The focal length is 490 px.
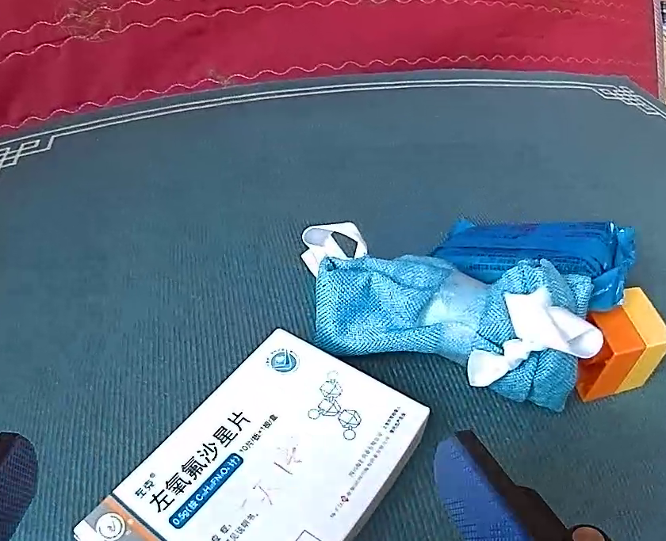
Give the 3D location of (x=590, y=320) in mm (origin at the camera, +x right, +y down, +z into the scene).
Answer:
(102, 18, 174)

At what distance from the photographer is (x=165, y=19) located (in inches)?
17.19

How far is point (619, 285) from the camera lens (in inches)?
6.42

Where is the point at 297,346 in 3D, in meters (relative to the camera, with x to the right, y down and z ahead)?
(-0.012, 0.026, 0.169)

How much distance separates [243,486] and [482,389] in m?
0.102

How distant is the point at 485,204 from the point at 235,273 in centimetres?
15.4

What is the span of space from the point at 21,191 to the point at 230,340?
0.206 metres

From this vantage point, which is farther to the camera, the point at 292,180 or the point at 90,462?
the point at 292,180

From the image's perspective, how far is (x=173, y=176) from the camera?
0.965 feet

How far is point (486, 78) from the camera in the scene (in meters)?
0.456

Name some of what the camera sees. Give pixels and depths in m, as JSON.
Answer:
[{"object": "box", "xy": [256, 495], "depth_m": 0.126}]

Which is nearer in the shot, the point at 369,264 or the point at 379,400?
the point at 379,400

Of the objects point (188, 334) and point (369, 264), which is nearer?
point (369, 264)

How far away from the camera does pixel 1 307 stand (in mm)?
203

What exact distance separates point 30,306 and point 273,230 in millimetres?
131

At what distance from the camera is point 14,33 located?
1.220 ft

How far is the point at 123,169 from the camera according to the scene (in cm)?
30.0

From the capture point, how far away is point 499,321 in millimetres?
157
